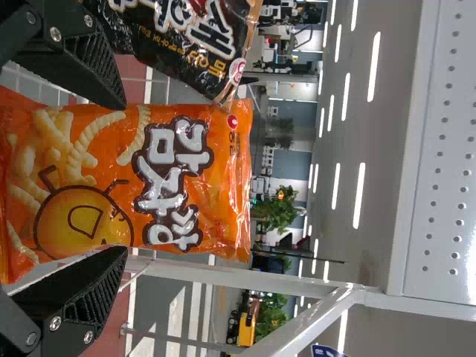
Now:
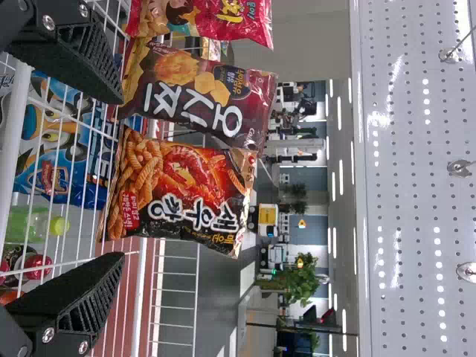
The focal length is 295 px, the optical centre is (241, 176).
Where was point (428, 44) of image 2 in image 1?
out of view
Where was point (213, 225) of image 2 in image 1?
[191, 32]
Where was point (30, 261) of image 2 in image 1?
out of view
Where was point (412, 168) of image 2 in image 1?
out of view
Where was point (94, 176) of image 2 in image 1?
out of view
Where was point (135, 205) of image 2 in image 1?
out of view
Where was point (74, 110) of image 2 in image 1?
out of view
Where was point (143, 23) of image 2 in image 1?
out of view
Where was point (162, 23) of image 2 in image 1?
out of view
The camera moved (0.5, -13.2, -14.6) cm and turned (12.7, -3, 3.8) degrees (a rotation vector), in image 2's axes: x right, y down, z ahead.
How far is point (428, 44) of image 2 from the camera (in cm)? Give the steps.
Same point in image 1: out of view, so can't triangulate
Estimated depth ≈ 45.4 cm
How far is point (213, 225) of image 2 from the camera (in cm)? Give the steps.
Same point in image 1: (191, 32)
Lens distortion: small
Without the rotation = (191, 32) rotated by (-12.7, 3, -3.8) degrees = (203, 110)
Parallax in y = 110 − 225 = -115 px
Pixels from centre = 110 − 176 = -66 px
Depth = (focal length × move down − pixels from centre × move ahead) ÷ parallax = (295 × (-13.2) − (-66) × (-14.6)) ÷ (-115) = (-3894 − 963.6) ÷ (-115) = -4857.6 ÷ (-115) = 42.2 cm
